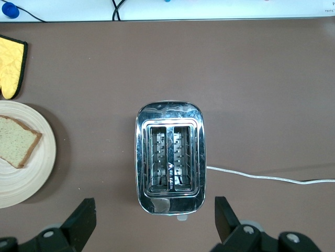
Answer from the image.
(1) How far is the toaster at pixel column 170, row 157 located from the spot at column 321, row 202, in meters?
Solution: approx. 0.525 meters
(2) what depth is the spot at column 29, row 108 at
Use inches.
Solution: approx. 23.5 inches
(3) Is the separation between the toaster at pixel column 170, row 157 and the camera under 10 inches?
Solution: no
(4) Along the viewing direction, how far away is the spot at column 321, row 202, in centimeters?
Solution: approx. 62.0 centimeters
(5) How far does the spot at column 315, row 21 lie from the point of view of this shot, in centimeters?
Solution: approx. 64.6 centimeters
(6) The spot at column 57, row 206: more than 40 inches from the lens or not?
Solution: no
